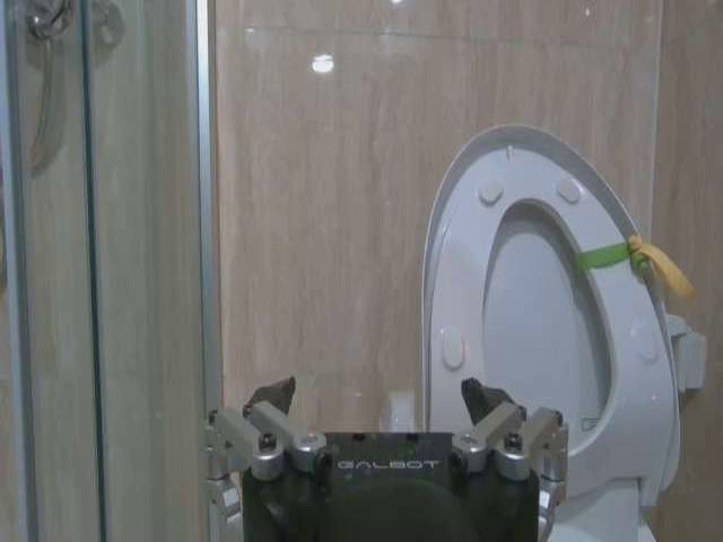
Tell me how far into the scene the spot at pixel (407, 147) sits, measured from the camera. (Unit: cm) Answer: 88.2cm.
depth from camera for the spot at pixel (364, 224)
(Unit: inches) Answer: 34.7in.
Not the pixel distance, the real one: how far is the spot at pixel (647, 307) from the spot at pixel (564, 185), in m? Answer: 0.189m.
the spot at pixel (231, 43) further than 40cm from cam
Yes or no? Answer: Yes.
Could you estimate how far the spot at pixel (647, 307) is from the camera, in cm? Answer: 56.4cm.
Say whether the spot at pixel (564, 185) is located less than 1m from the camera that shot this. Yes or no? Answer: Yes.
